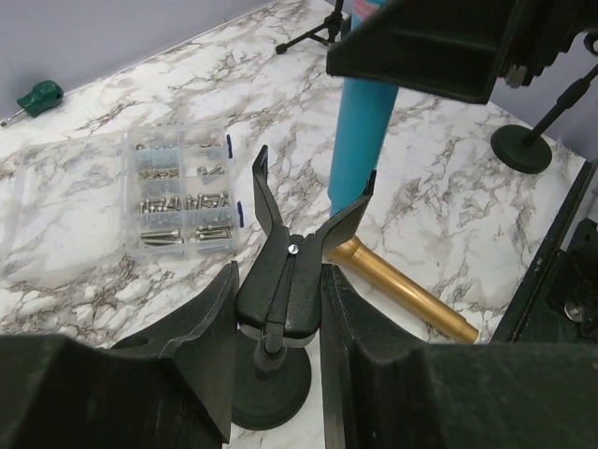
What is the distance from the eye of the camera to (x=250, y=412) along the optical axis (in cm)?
37.0

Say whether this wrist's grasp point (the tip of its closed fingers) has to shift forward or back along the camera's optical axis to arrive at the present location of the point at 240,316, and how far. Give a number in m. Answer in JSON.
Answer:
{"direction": "back", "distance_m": 0.029}

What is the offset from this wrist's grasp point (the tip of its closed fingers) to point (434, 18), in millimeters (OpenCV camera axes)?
(65, -112, 11)

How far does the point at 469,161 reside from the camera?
24.99 inches

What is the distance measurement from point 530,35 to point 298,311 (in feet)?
0.509

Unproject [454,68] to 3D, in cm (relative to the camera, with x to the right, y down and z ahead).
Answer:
(7.1, -7.5, 16.9)

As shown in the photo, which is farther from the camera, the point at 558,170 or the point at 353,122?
the point at 558,170

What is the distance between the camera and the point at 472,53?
0.529 ft

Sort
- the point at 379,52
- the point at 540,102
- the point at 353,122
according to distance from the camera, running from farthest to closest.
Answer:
the point at 540,102 > the point at 353,122 > the point at 379,52

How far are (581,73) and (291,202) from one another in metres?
0.578

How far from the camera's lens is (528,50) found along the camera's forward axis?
16.0 cm

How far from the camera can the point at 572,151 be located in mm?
735

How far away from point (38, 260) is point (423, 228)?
50.8 centimetres

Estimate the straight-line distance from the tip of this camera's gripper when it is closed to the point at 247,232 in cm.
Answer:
35.1

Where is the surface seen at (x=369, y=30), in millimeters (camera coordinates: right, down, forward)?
(32, -93, 171)

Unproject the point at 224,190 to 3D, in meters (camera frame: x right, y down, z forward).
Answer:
(-0.108, -0.054, 0.517)

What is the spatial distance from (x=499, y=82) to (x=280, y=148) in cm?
49.3

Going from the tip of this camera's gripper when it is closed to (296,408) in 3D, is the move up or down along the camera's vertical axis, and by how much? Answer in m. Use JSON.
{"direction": "down", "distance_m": 0.168}

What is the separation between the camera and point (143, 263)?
44.9cm

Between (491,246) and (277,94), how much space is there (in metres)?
0.431

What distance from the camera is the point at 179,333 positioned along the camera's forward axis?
8.1 cm

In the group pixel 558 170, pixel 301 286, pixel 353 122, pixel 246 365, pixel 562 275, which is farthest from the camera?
pixel 558 170

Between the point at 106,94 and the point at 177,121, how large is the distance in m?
0.129

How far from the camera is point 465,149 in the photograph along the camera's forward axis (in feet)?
2.129

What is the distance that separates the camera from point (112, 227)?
467 mm

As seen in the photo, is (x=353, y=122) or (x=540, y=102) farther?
(x=540, y=102)

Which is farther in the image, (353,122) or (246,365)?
(246,365)
